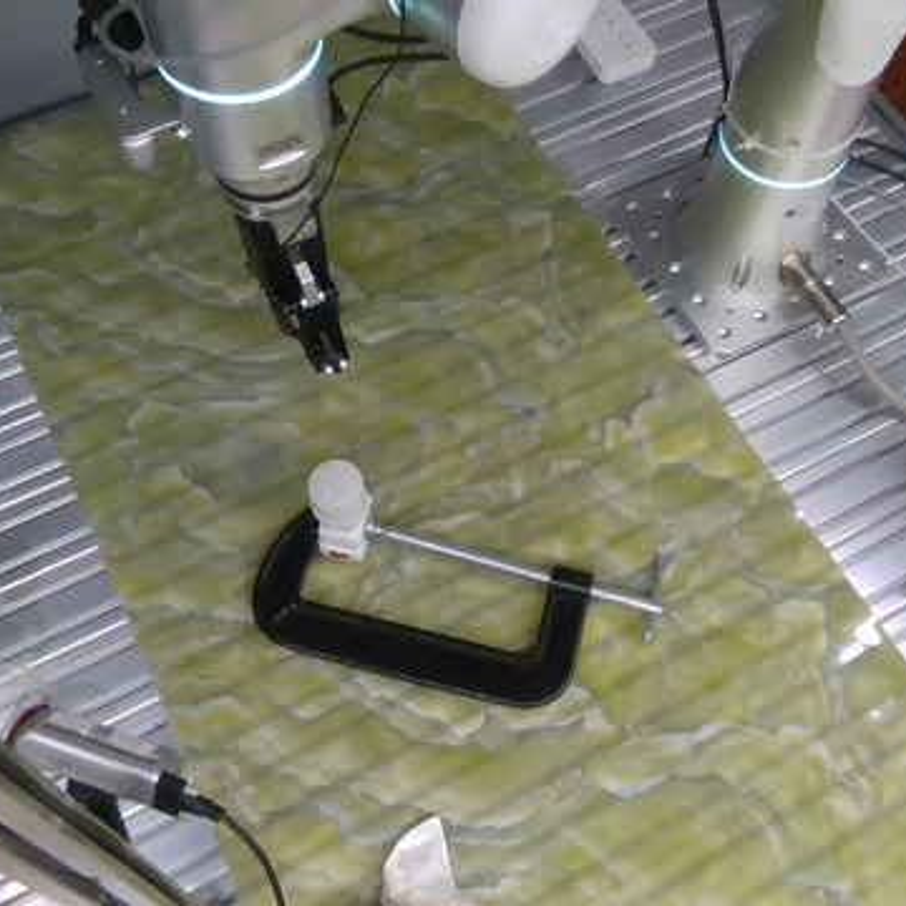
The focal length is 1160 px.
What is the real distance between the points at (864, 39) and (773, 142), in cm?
13.8
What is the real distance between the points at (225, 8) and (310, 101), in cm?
10.1
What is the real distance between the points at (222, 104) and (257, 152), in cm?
3.7
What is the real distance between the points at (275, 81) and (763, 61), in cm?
49.4
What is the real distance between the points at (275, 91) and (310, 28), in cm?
4.2
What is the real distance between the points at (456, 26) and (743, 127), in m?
0.499
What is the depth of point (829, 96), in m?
0.983
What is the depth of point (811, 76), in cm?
96.7
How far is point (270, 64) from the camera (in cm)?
66.3
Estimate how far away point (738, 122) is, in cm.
105.9
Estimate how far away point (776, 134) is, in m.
1.033
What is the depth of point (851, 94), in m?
0.988
